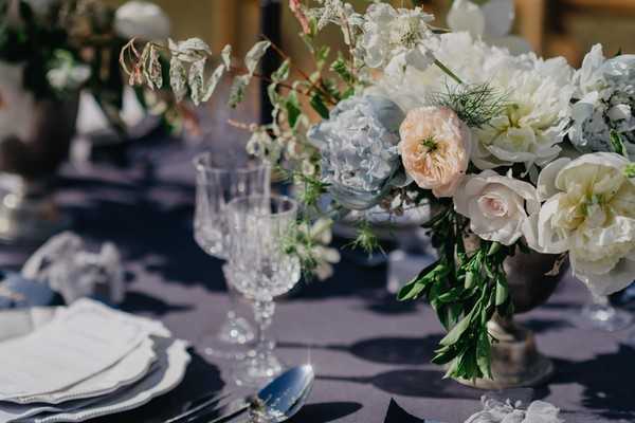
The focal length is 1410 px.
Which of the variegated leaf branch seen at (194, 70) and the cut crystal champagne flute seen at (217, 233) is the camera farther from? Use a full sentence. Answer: Seen from the camera, of the variegated leaf branch seen at (194, 70) and the cut crystal champagne flute seen at (217, 233) the further one is the cut crystal champagne flute.
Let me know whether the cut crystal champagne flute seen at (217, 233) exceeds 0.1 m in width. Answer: No.
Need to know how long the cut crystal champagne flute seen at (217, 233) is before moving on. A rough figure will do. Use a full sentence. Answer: The true length of the cut crystal champagne flute seen at (217, 233), not its pixel size, is 0.2 m.
